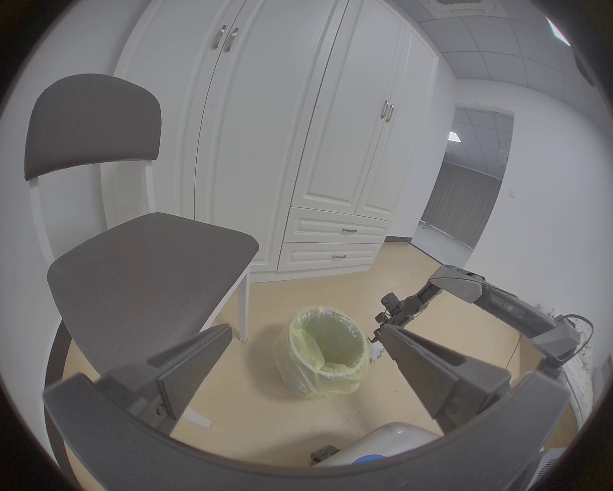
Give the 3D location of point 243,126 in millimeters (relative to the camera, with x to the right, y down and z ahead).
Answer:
(-226, -429, 490)

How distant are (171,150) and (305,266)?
842 mm

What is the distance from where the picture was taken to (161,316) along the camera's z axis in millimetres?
152

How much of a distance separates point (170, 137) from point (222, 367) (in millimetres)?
800

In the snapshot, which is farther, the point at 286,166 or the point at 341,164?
the point at 341,164

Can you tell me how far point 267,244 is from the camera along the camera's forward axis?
786 mm

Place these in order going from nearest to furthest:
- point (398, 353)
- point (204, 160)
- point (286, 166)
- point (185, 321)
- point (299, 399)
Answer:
point (398, 353) → point (185, 321) → point (299, 399) → point (204, 160) → point (286, 166)

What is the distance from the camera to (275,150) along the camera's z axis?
583 millimetres

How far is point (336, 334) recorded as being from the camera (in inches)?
19.62

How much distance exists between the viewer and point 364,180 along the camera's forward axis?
2.752 ft

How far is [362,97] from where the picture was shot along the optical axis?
1.918 ft

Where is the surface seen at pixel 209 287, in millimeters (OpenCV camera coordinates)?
(-147, 61, 225)

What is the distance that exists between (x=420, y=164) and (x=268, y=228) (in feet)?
7.172

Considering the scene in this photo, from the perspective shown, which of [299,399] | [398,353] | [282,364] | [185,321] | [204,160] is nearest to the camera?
[398,353]

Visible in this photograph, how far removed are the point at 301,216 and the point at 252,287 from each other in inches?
17.88

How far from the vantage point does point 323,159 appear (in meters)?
0.684

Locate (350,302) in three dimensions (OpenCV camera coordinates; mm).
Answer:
(256, 328, 929)

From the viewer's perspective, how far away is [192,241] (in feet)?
1.016

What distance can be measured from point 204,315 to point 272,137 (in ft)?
2.039

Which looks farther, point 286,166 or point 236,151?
point 286,166

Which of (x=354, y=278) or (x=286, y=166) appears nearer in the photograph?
(x=286, y=166)

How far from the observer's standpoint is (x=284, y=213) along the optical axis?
0.742 m

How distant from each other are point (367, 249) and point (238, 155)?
1004 millimetres
